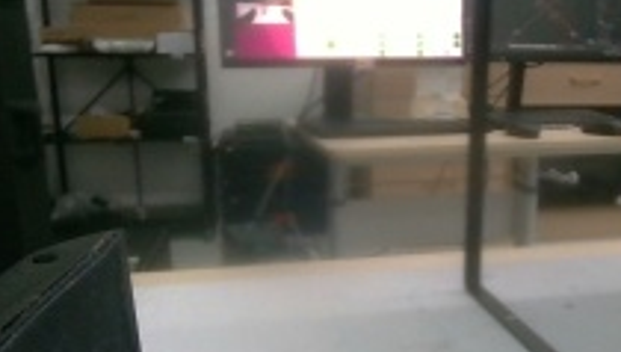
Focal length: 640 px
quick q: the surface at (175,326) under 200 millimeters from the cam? nope
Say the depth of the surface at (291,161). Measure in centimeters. 280.4
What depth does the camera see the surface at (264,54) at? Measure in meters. 1.543
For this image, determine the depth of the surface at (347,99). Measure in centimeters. 168.0
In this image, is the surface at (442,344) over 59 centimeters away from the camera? nope
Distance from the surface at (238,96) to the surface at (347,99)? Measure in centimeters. 150.3
